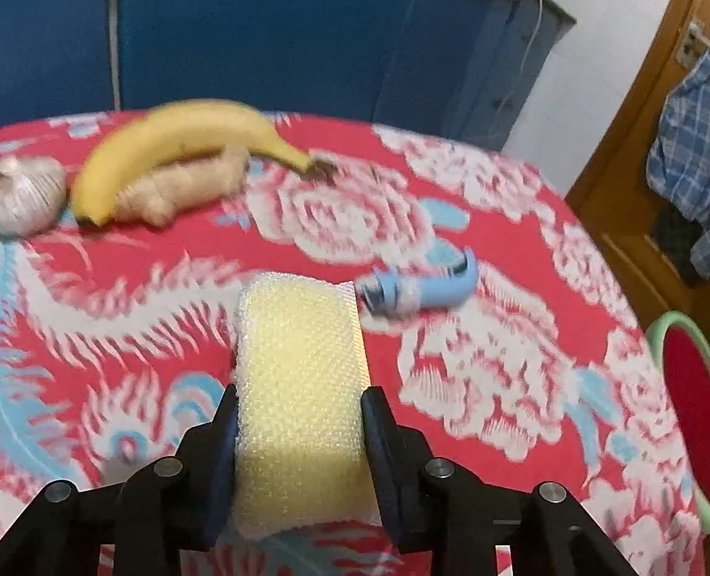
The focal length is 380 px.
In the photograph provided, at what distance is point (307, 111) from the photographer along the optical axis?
57.9cm

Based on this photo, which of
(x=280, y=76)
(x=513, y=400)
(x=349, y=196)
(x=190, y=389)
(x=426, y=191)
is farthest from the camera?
(x=280, y=76)

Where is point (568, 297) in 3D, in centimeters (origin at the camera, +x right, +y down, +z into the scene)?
(15.5, 0.6, 24.4)

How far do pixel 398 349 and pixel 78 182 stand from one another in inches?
7.35

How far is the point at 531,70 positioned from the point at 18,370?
4.384 ft

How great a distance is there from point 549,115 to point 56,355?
1407mm

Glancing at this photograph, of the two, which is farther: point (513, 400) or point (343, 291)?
point (513, 400)

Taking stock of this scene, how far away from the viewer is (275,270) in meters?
0.187

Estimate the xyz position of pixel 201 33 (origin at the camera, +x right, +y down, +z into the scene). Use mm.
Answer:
(-175, -313, 356)

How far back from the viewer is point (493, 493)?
7.3 cm

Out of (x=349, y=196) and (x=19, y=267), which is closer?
(x=19, y=267)

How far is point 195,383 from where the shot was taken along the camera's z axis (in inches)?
5.45

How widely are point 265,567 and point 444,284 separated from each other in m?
0.150

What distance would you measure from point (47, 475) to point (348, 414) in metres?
0.117

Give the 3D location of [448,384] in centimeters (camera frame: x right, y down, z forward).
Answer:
(4.5, 4.5, 17.2)

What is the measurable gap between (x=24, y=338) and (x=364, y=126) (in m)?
0.300

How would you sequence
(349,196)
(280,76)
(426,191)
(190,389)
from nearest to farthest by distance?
(190,389) < (349,196) < (426,191) < (280,76)

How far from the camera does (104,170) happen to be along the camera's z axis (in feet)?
0.529

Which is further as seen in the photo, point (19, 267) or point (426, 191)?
point (426, 191)

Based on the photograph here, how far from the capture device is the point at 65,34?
0.784 feet

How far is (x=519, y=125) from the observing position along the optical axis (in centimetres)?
118.9

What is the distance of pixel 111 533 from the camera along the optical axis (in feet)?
0.185

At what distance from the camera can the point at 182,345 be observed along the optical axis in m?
0.147
